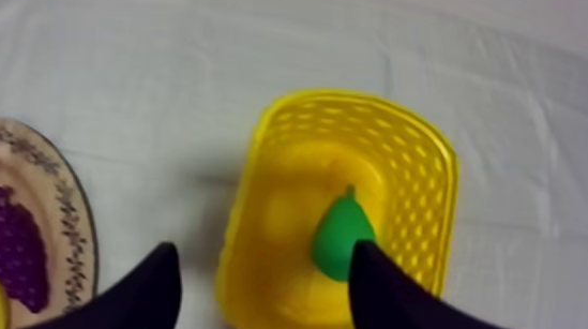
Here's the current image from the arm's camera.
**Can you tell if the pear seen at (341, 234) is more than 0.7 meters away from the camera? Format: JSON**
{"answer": false}

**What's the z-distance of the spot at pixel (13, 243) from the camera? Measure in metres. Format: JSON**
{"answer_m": 0.322}

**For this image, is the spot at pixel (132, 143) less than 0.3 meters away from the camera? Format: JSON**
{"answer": false}

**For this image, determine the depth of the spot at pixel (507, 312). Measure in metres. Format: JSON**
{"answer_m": 0.426}

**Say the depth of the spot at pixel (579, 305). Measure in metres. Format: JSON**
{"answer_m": 0.444}

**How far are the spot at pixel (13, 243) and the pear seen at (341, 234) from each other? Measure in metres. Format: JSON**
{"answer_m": 0.310}

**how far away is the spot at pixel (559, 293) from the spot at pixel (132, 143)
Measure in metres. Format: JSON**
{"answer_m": 0.546}

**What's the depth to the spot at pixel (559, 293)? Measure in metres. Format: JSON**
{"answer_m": 0.443}

